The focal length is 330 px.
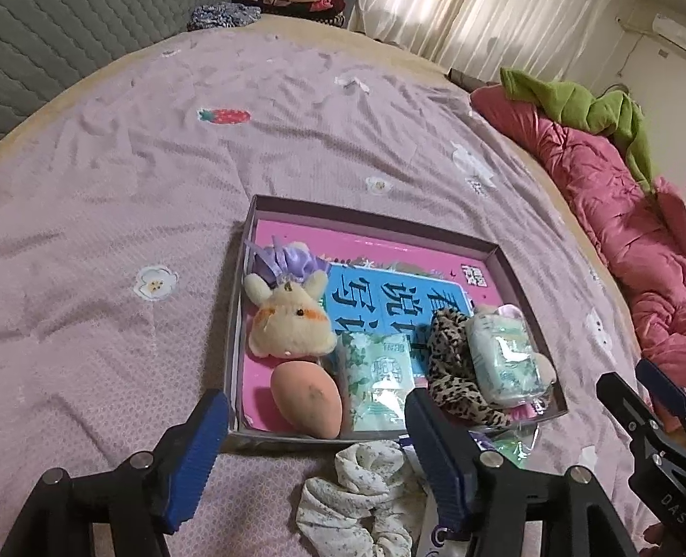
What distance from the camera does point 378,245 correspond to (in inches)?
13.88

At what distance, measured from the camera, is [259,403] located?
0.664ft

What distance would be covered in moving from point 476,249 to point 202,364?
1.104 ft

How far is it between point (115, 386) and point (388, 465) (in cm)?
18.7

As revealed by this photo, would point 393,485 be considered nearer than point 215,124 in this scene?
Yes

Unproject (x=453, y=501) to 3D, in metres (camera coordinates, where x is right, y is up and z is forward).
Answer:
(0.029, -0.054, 0.064)

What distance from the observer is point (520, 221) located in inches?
19.84

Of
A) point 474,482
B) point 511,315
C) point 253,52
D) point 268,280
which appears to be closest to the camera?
point 474,482

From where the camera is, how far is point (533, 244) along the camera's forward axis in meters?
0.47

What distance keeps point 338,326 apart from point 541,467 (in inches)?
9.66

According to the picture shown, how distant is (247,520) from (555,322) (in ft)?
1.38

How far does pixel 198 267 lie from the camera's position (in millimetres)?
260

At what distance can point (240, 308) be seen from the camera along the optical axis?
9.39 inches

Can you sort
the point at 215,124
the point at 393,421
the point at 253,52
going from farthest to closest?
the point at 253,52 → the point at 215,124 → the point at 393,421

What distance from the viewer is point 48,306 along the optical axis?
0.18 m

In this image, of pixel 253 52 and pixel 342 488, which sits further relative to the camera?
pixel 253 52

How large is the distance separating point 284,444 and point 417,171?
16.65 inches

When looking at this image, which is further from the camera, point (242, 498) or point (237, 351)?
point (237, 351)

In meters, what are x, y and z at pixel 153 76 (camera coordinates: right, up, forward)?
(-0.326, 0.375, 0.439)

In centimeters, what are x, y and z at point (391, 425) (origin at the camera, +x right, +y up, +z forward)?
(3.2, -9.4, 19.7)

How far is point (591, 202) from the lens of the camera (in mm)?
693

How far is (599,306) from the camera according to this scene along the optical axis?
1.520ft

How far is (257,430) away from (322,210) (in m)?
0.22
